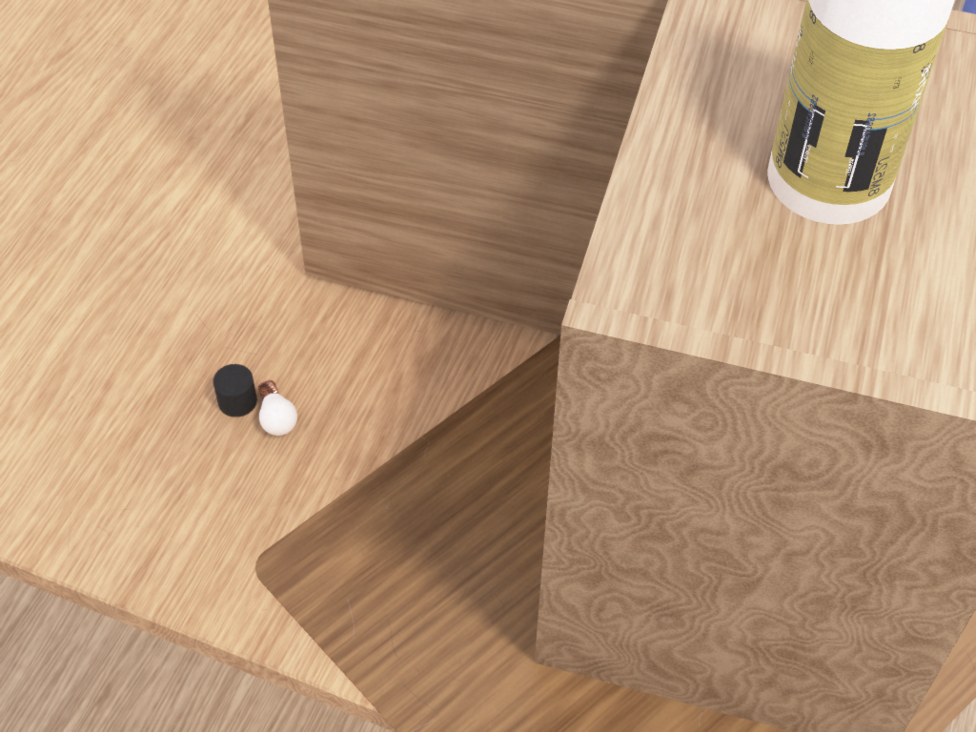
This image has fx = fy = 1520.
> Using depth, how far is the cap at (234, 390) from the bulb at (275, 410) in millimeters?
Around 37 millimeters.
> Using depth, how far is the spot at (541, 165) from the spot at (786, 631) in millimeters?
Around 364 millimeters.
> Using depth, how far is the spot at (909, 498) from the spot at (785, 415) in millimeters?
Around 85 millimeters.
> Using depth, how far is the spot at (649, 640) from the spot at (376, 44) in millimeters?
Around 432 millimeters.
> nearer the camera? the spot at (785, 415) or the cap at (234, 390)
The spot at (785, 415) is nearer.
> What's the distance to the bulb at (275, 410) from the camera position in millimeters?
It's roughly 1144 millimeters from the lens.
